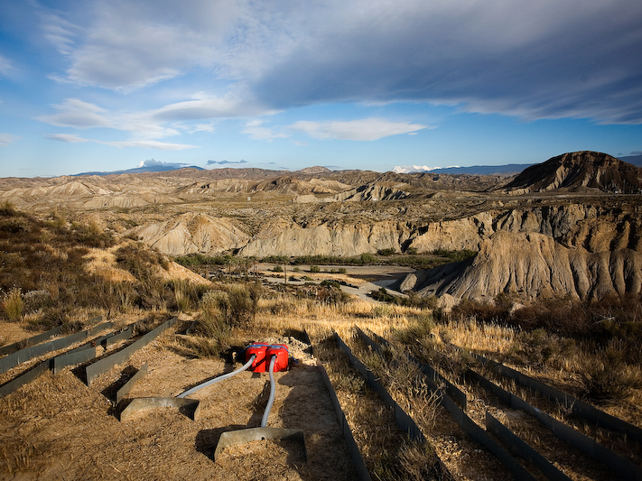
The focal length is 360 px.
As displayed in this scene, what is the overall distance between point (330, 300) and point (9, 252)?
12.3 m

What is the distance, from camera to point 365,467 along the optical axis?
9.53 feet

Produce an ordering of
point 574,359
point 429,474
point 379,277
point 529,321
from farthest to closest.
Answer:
point 379,277 > point 529,321 > point 574,359 > point 429,474

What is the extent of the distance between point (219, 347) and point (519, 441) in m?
4.76

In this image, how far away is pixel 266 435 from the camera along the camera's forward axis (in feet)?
11.8

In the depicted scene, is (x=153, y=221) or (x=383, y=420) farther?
(x=153, y=221)

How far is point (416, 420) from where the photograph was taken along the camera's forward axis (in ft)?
12.4

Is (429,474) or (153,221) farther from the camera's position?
(153,221)

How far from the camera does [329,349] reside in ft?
21.5

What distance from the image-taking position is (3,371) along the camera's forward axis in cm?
491

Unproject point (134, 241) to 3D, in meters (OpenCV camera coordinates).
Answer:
(-10.58, 0.07, 20.11)

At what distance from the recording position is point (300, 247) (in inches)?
2333

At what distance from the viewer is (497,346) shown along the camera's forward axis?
6357mm

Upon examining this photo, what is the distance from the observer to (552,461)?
3.03 meters

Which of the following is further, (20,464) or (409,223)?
(409,223)

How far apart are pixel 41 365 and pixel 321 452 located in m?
4.24

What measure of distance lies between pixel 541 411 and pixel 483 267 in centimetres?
2756

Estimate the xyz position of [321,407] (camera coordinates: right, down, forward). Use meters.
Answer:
(0.00, 2.09, 4.45)

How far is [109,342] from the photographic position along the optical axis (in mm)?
6191

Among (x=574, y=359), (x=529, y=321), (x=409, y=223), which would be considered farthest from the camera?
(x=409, y=223)

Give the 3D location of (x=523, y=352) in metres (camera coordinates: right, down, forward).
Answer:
(3.32, 1.85, 5.91)

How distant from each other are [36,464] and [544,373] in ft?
19.3

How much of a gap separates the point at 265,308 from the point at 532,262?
26.0 metres
